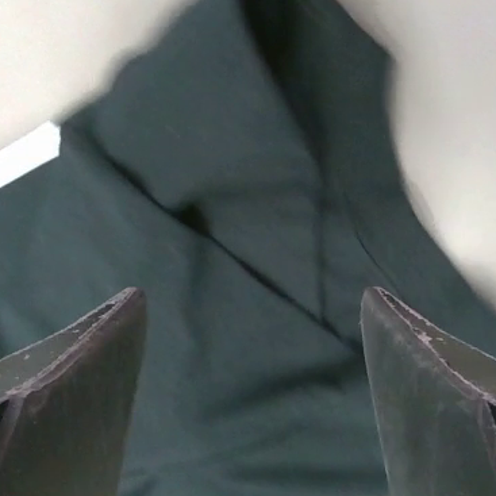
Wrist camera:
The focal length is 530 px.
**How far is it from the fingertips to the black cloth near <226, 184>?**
approx. 10.5 centimeters

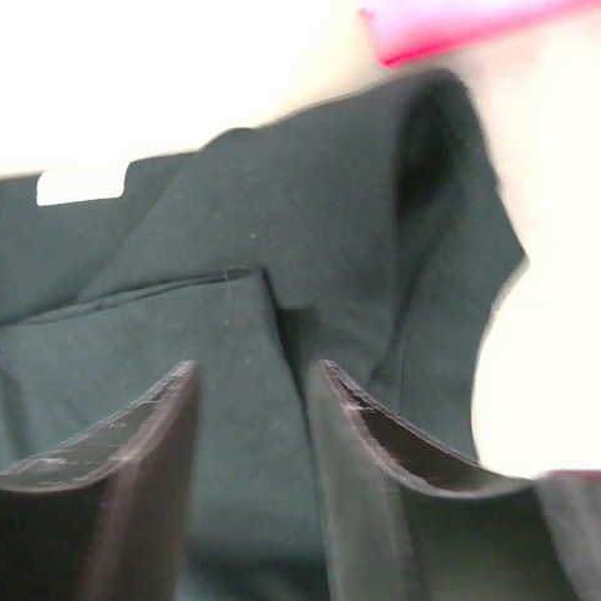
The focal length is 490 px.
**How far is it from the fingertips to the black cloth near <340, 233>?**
approx. 5.1 centimeters

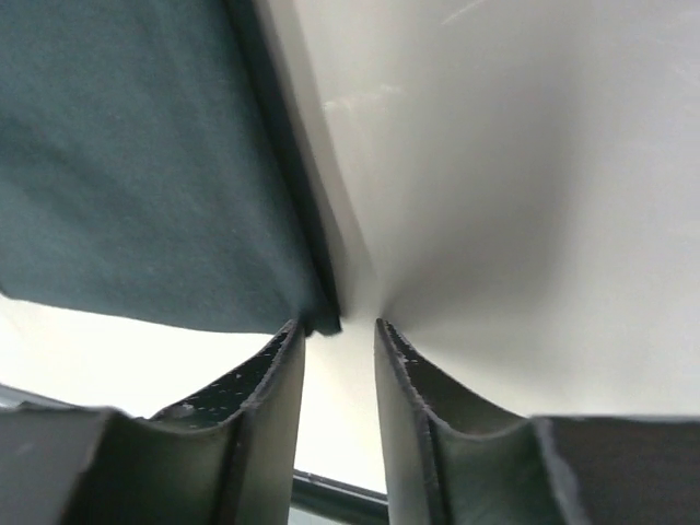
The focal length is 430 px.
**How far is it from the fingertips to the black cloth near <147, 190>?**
approx. 9.0 centimeters

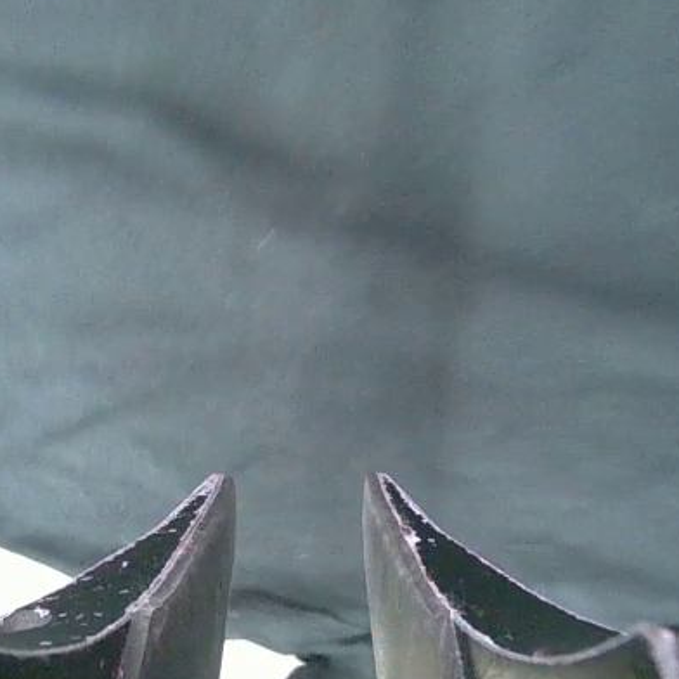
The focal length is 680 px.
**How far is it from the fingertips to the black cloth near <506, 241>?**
approx. 7.1 centimeters

